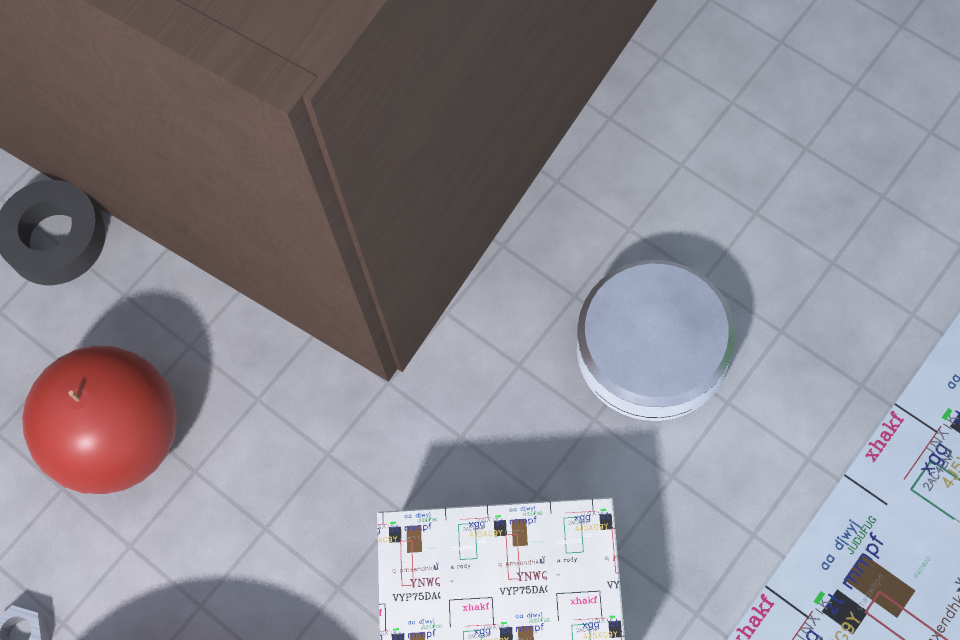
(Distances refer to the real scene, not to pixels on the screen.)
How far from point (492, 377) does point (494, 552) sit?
0.416 feet

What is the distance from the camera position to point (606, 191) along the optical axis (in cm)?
78.5

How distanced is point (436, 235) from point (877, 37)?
0.324m

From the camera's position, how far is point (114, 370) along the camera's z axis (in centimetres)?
68.9

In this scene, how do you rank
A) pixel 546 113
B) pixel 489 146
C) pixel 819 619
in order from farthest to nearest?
pixel 819 619 → pixel 546 113 → pixel 489 146

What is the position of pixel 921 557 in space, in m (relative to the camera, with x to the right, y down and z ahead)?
(0.509, 0.274, 1.531)

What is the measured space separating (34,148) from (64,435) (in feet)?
0.605

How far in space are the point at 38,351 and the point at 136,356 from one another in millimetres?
93

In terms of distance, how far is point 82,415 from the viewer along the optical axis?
676 mm

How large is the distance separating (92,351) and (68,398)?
32mm

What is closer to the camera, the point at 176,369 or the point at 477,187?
the point at 477,187

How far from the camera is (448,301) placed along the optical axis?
0.761 metres

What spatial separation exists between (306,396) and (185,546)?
10.5 centimetres

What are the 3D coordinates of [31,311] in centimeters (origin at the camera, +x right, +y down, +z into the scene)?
(-26.3, -0.5, 77.8)

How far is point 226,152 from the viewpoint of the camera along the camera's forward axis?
551 mm

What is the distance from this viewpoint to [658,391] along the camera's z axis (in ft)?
2.307

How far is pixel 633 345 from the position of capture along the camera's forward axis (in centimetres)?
71.3

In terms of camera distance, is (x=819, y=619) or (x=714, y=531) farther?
(x=819, y=619)

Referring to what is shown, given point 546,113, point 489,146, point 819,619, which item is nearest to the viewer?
point 489,146

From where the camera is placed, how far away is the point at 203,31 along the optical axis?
19.02 inches

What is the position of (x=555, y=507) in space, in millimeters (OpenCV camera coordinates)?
(37, 93, 657)

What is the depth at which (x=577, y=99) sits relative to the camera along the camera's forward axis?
0.784 m
